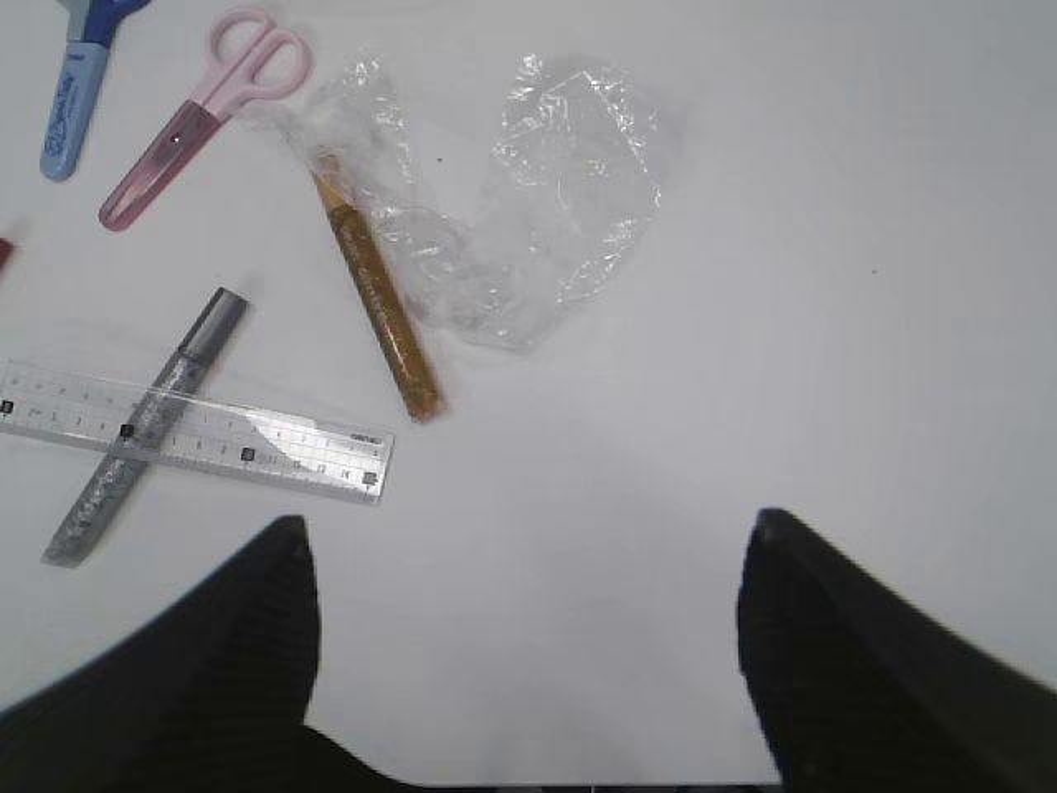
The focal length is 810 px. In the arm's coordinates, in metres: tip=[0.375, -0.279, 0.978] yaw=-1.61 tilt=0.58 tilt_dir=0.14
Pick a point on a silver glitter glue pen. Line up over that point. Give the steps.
Silver glitter glue pen: at (156, 413)
Going straight down, the gripper lands at: (577, 503)
Gap right in the picture ≈ -0.171 m
Gap up in the picture ≈ 0.038 m
Picture right, in the arm's axes = (cos(yaw), sin(yaw)) = (cos(-1.61), sin(-1.61)) = (-0.039, -0.999)
Picture up, in the arm's axes = (-sin(yaw), cos(yaw)) = (0.999, -0.039)
Move = gap right × picture right + gap up × picture up = -0.171 × (-0.039, -0.999) + 0.038 × (0.999, -0.039) = (0.045, 0.169) m
Goal = tip + move = (0.375, -0.279) + (0.045, 0.169) = (0.420, -0.110) m
Length of the move = √(0.045² + 0.169²) = 0.175 m
Lined up to begin with (within 0.02 m)? 0.175 ≥ 0.02, so no
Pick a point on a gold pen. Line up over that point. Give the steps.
Gold pen: at (413, 372)
Going straight down, the gripper lands at: (577, 503)
Gap right in the picture ≈ -0.064 m
Gap up in the picture ≈ 0.053 m
Picture right, in the arm's axes = (cos(yaw), sin(yaw)) = (cos(-1.61), sin(-1.61)) = (-0.039, -0.999)
Picture up, in the arm's axes = (-sin(yaw), cos(yaw)) = (0.999, -0.039)
Move = gap right × picture right + gap up × picture up = -0.064 × (-0.039, -0.999) + 0.053 × (0.999, -0.039) = (0.055, 0.062) m
Goal = tip + move = (0.375, -0.279) + (0.055, 0.062) = (0.430, -0.217) m
Length of the move = √(0.055² + 0.062²) = 0.083 m
Lined up to begin with (within 0.02 m)? 0.083 ≥ 0.02, so no
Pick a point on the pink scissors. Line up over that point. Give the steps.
Pink scissors: at (228, 83)
Going straight down, the gripper lands at: (577, 503)
Gap right in the picture ≈ -0.156 m
Gap up in the picture ≈ 0.191 m
Picture right, in the arm's axes = (cos(yaw), sin(yaw)) = (cos(-1.61), sin(-1.61)) = (-0.039, -0.999)
Picture up, in the arm's axes = (-sin(yaw), cos(yaw)) = (0.999, -0.039)
Move = gap right × picture right + gap up × picture up = -0.156 × (-0.039, -0.999) + 0.191 × (0.999, -0.039) = (0.197, 0.148) m
Goal = tip + move = (0.375, -0.279) + (0.197, 0.148) = (0.572, -0.131) m
Length of the move = √(0.197² + 0.148²) = 0.246 m
Lined up to begin with (within 0.02 m)? 0.246 ≥ 0.02, so no
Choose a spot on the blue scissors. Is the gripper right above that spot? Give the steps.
Blue scissors: at (86, 73)
Going straight down, the gripper lands at: (577, 503)
Gap right in the picture ≈ -0.224 m
Gap up in the picture ≈ 0.200 m
Picture right, in the arm's axes = (cos(yaw), sin(yaw)) = (cos(-1.61), sin(-1.61)) = (-0.039, -0.999)
Picture up, in the arm's axes = (-sin(yaw), cos(yaw)) = (0.999, -0.039)
Move = gap right × picture right + gap up × picture up = -0.224 × (-0.039, -0.999) + 0.200 × (0.999, -0.039) = (0.209, 0.216) m
Goal = tip + move = (0.375, -0.279) + (0.209, 0.216) = (0.584, -0.063) m
Length of the move = √(0.209² + 0.216²) = 0.301 m
Lined up (within 0.02 m)? 0.301 ≥ 0.02, so no
